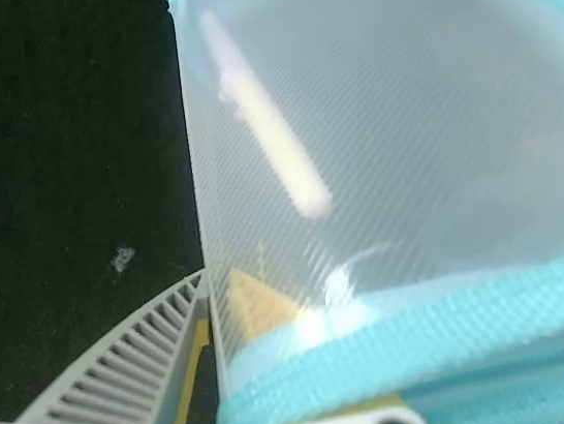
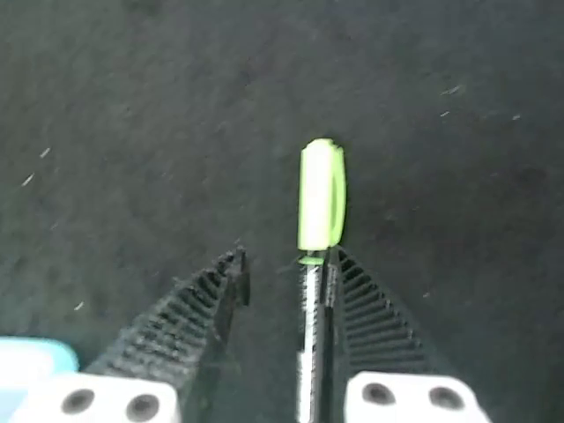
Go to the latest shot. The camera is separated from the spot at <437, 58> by 15.4 centimeters.
